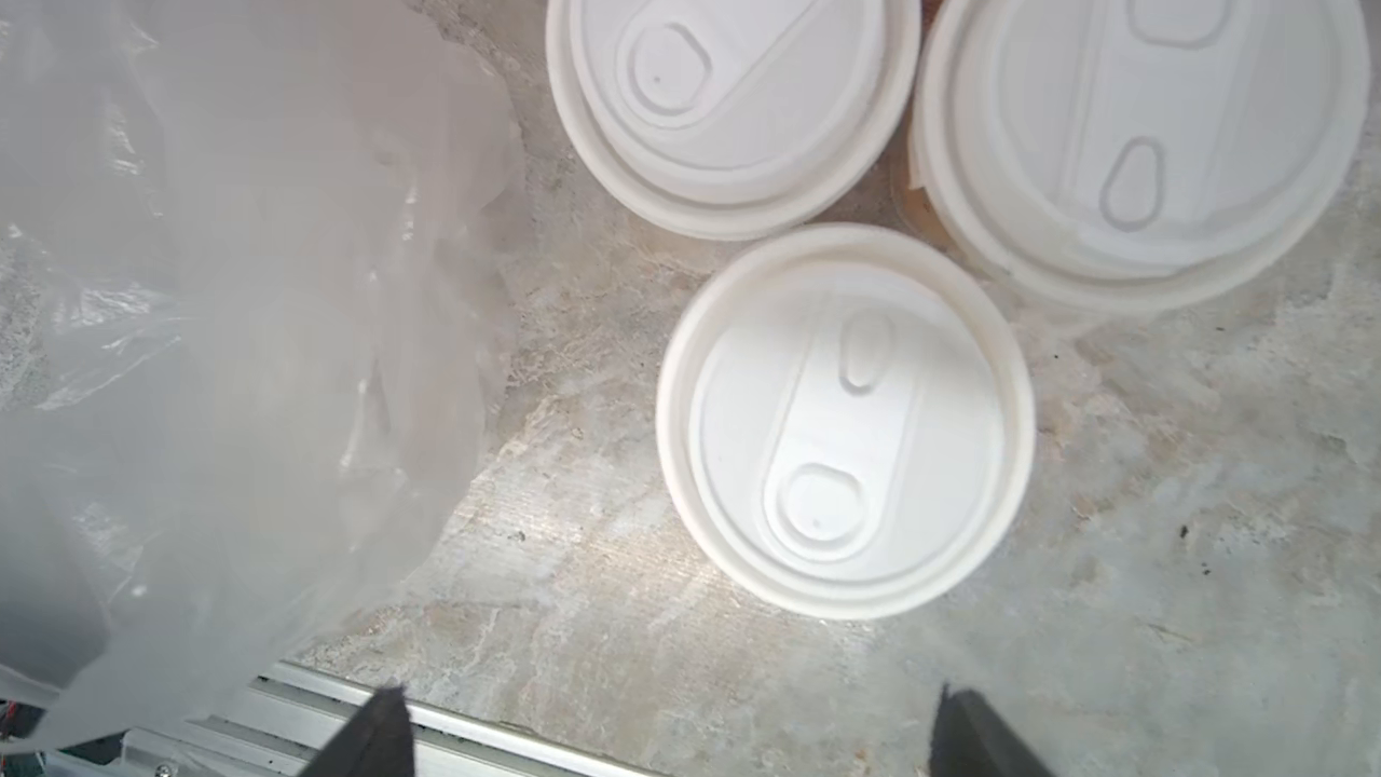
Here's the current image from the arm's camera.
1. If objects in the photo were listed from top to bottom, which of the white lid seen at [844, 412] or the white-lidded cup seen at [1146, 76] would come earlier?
the white-lidded cup
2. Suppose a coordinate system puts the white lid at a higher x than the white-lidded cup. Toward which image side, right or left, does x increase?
left
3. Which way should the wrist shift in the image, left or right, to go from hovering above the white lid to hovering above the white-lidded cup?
right
